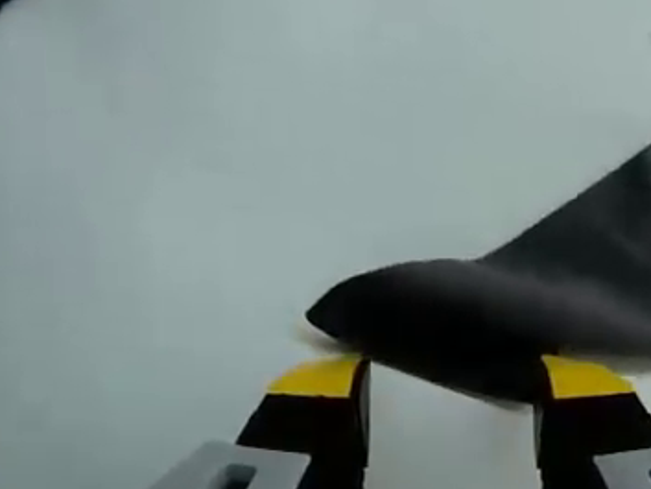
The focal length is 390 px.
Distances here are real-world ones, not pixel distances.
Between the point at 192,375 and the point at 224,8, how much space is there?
1.112 feet

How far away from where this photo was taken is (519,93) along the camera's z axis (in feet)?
0.698

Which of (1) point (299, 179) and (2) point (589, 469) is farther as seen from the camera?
(1) point (299, 179)

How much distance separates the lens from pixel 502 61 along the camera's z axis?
0.235 meters

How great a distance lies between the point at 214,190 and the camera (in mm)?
189

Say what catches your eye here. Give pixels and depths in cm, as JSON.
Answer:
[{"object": "charcoal sleeve", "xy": [578, 283], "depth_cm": 13.1}]

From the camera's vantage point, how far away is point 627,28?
0.278m

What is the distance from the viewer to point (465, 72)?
0.749ft

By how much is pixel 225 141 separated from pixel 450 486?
0.193 metres

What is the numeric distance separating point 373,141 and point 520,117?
91 millimetres

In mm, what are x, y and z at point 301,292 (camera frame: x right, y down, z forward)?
(-10, 19, 154)

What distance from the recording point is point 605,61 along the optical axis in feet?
0.769

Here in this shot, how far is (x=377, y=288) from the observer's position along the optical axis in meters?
0.131

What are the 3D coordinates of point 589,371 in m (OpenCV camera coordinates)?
(0.064, 0.036, 0.080)

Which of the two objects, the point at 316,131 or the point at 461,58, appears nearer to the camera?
the point at 316,131

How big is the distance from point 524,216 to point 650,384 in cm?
9.5

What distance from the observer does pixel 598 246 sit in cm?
14.1

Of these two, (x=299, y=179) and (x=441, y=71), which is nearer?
(x=299, y=179)
